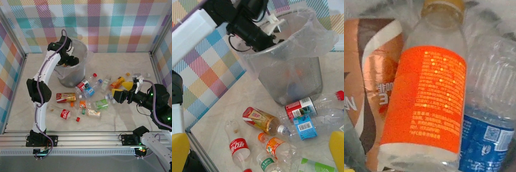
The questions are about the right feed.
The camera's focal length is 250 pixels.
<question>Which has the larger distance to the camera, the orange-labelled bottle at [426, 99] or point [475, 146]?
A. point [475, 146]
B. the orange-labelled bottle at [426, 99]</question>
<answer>A</answer>
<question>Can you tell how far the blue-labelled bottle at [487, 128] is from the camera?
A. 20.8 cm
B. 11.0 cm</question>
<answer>A</answer>
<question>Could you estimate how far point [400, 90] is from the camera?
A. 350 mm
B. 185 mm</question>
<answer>B</answer>
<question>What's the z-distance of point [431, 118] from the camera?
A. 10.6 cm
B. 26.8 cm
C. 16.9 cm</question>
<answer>C</answer>
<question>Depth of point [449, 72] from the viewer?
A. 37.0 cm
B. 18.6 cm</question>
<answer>B</answer>
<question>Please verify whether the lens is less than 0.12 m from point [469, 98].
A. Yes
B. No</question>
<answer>B</answer>
